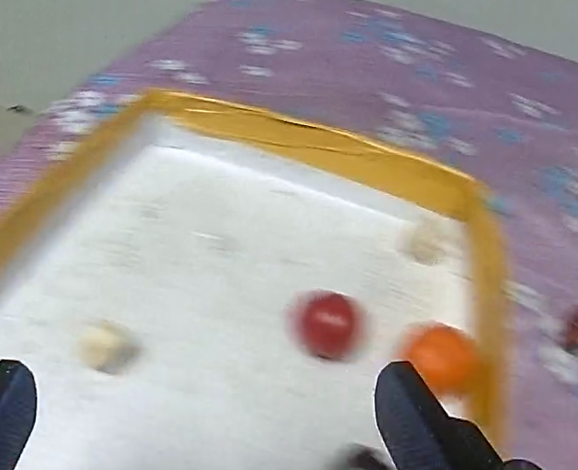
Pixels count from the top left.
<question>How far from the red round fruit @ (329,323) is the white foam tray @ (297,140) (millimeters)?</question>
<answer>134 mm</answer>
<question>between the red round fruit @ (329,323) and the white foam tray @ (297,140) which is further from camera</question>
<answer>The white foam tray</answer>
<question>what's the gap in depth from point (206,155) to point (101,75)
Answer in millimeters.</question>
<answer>54 mm</answer>
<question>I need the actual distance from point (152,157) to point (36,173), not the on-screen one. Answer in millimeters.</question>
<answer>76 mm</answer>
